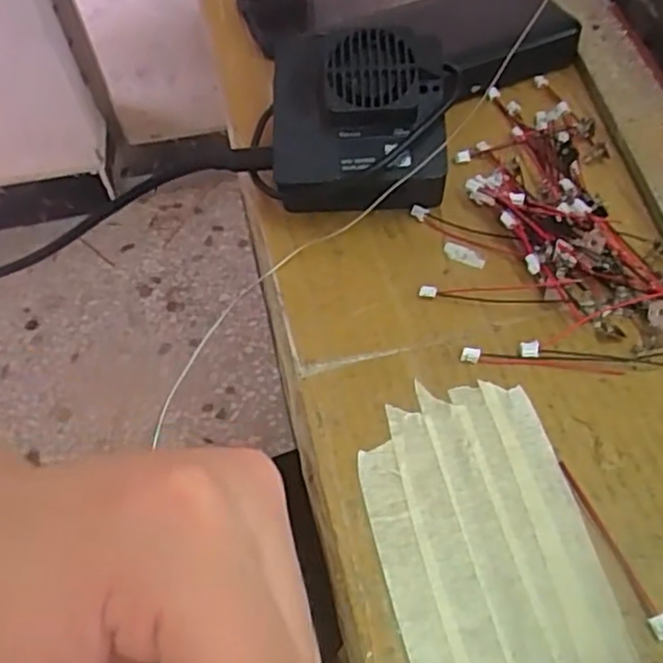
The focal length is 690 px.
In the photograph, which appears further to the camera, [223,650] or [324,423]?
[324,423]

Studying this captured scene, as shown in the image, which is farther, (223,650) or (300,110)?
(300,110)

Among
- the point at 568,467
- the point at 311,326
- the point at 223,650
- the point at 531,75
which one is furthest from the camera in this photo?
the point at 531,75

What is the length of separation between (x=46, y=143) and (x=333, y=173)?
4.138ft

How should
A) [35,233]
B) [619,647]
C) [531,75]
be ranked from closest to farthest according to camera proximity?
[619,647] → [531,75] → [35,233]

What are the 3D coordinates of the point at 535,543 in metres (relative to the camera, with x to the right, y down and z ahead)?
(0.069, 0.072, 0.229)

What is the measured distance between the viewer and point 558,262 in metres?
0.29

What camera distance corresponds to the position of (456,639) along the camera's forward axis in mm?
212

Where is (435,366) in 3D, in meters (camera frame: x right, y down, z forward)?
(0.042, 0.014, 0.277)

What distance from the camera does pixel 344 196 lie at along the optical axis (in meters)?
0.32

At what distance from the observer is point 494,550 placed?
0.750 ft

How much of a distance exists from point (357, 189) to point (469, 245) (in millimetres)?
57

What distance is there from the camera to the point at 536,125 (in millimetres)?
362

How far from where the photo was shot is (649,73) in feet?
1.23

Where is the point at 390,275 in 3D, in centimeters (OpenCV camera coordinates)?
(2.7, -2.5, 30.7)

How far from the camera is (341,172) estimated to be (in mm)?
304

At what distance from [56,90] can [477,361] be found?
50.42 inches

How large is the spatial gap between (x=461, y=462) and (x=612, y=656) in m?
0.08

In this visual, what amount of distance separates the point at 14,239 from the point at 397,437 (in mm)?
1430

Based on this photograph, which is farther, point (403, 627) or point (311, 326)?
point (311, 326)

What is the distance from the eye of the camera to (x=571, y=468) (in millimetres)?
246

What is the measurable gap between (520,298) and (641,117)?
0.14 metres

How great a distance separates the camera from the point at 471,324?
0.947ft
